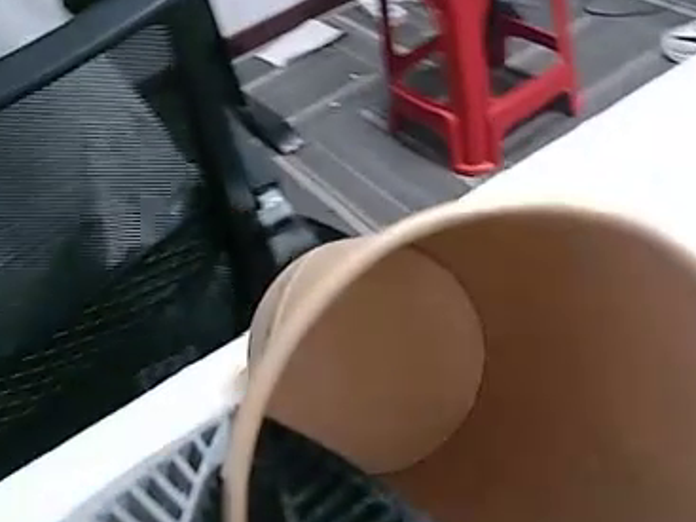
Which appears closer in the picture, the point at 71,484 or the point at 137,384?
the point at 71,484

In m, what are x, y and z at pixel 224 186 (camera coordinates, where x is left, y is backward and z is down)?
(0.108, -0.743, -0.065)

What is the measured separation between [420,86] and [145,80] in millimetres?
1285

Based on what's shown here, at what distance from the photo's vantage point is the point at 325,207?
1.70 metres

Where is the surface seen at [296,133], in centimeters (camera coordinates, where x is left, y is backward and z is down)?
(11.3, -188.1, -28.0)

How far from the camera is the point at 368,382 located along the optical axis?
7.65 inches

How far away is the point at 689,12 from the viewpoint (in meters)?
1.94

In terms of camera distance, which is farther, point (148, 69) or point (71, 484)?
point (148, 69)

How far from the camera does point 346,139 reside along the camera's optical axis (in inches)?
72.75

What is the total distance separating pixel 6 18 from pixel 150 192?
0.18m

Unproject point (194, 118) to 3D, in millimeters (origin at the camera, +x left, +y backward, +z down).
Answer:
(121, -669, -112)

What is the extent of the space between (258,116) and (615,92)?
763 millimetres

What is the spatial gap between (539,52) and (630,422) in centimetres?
183.8

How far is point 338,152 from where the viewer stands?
71.57 inches

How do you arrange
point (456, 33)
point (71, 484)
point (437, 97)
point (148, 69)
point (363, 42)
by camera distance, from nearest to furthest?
point (71, 484) < point (148, 69) < point (456, 33) < point (437, 97) < point (363, 42)

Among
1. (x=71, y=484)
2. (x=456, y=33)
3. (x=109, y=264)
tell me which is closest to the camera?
(x=71, y=484)

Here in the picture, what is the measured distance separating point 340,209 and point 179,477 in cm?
158.6

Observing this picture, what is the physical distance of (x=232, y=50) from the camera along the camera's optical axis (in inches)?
85.03

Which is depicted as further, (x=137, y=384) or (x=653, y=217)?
(x=137, y=384)

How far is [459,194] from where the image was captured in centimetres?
164.9

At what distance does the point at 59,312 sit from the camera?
0.73 m

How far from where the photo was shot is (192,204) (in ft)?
2.46

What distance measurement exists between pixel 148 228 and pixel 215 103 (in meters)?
0.13
